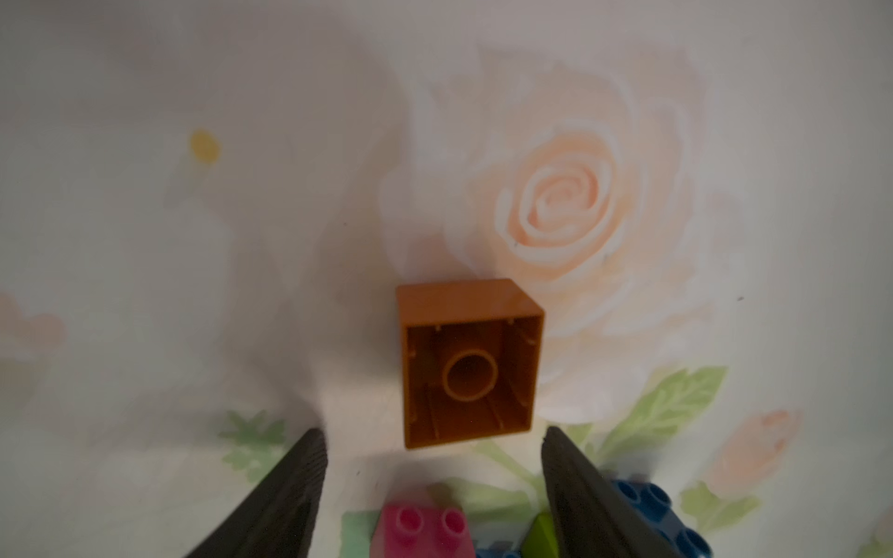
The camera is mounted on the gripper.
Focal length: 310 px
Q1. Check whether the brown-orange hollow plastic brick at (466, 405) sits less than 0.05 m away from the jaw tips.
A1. Yes

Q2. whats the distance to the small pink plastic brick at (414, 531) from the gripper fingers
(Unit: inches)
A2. Approx. 1.3 in

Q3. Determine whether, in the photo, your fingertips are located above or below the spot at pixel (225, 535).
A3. Above

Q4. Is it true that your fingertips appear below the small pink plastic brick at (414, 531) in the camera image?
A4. No

